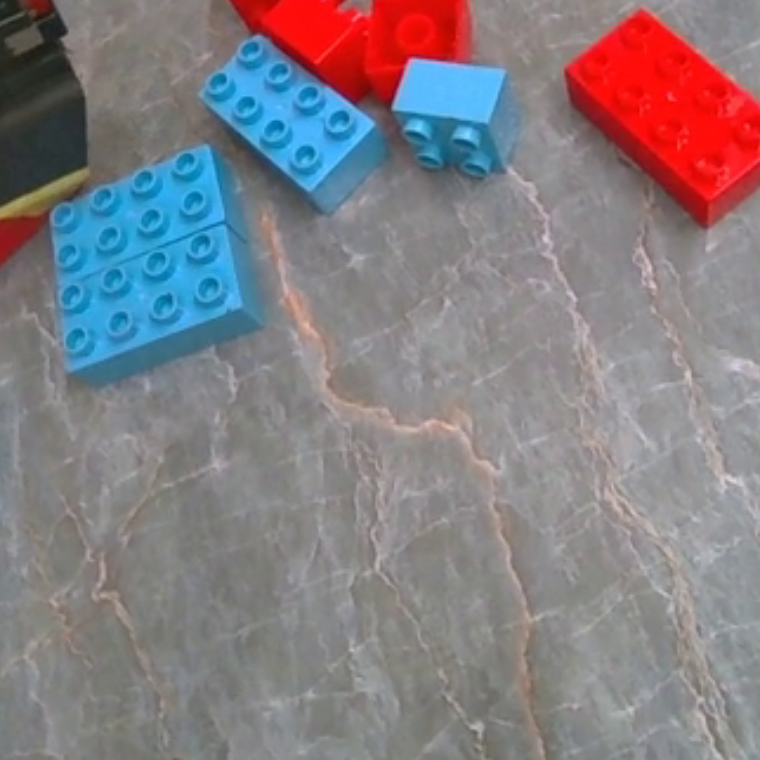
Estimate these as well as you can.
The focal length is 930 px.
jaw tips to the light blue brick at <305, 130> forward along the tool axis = 22.8 centimetres
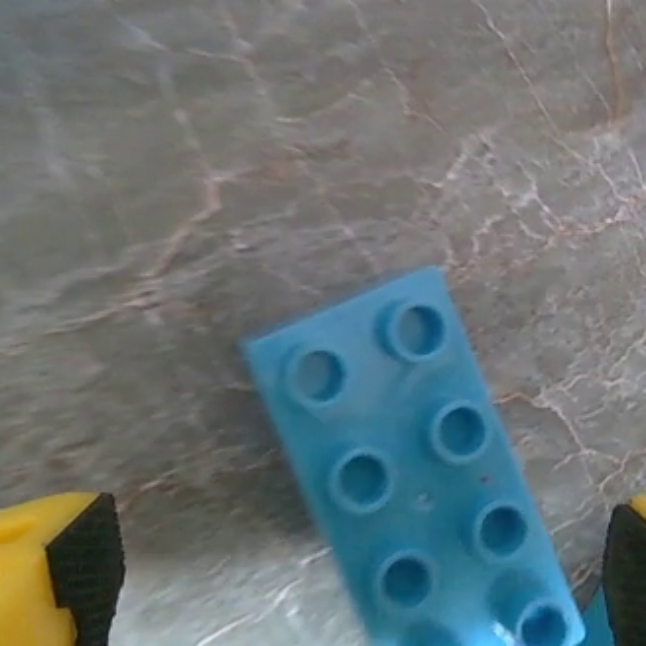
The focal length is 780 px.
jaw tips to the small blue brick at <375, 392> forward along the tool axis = 2.5 centimetres
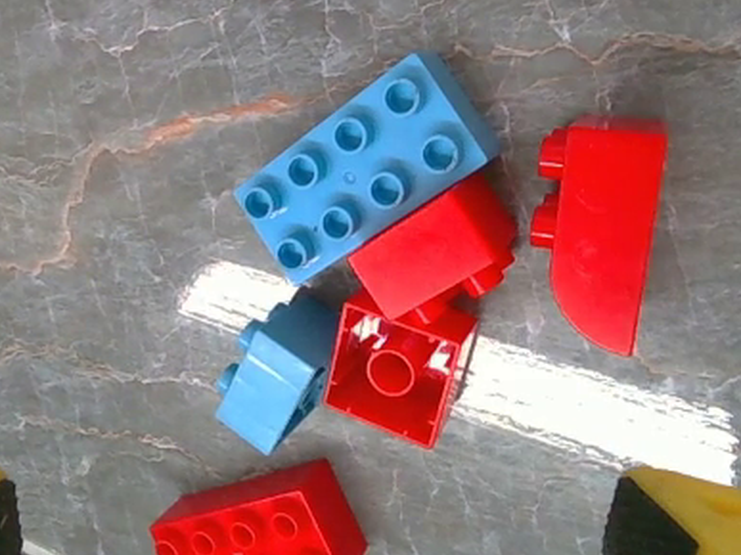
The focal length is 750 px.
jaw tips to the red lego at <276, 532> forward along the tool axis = 8.9 centimetres
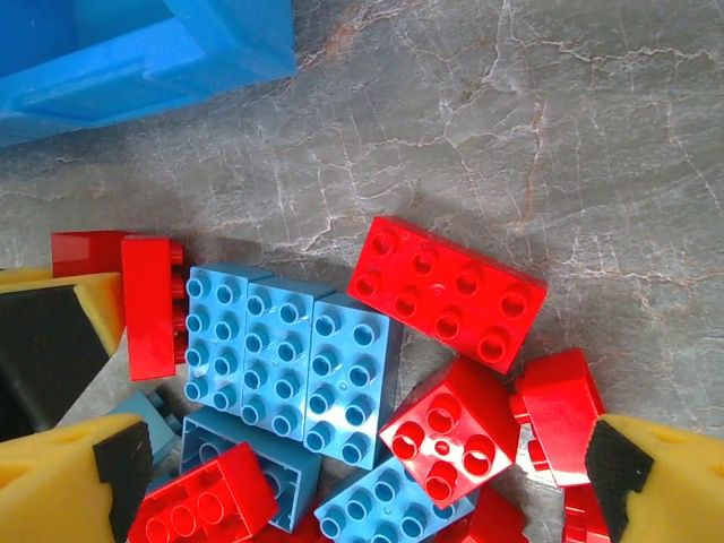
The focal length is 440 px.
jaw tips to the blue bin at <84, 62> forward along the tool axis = 10.2 centimetres
